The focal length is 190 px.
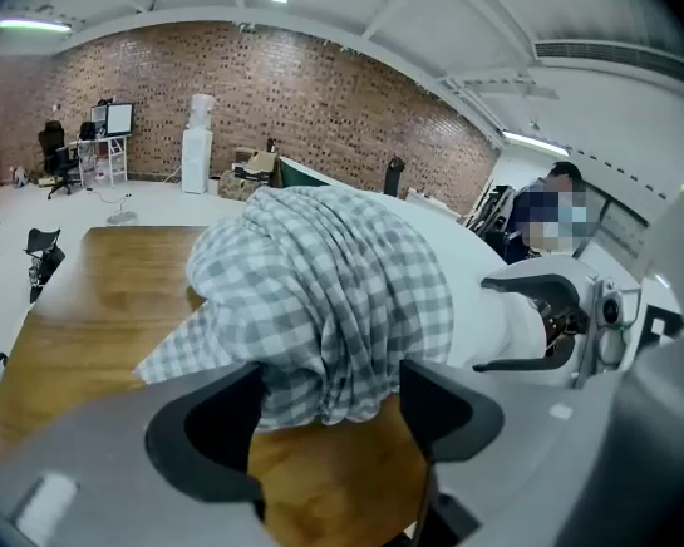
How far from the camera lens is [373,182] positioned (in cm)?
306.8

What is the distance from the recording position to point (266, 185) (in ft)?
7.405

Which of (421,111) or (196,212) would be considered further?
(421,111)

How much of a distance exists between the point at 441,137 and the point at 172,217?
4246 millimetres

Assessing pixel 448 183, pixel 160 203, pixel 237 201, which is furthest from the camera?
pixel 448 183

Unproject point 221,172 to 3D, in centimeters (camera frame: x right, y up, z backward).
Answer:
(-170.3, 145.4, -224.6)

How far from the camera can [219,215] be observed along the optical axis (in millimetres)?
1831

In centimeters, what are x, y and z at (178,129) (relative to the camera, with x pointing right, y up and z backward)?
(-215.2, 194.3, -167.0)

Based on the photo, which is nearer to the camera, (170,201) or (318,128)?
(170,201)

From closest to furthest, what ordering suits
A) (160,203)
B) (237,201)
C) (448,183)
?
(160,203) → (237,201) → (448,183)

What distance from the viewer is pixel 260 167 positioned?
212.5 cm

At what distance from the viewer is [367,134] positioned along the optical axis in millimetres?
2550

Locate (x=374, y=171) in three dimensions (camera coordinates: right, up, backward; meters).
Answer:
(0.555, 1.702, -2.950)

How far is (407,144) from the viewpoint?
2.805 metres

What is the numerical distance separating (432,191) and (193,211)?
398.5 cm

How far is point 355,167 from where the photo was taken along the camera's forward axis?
283.1cm

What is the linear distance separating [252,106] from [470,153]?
404.4 centimetres

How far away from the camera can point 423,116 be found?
254.4 centimetres

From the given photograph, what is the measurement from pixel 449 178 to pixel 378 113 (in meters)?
1.997

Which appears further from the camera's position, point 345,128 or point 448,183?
point 448,183

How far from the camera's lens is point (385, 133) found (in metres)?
2.606

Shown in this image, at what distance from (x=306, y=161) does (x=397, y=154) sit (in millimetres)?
1522

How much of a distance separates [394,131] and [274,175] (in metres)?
2.030
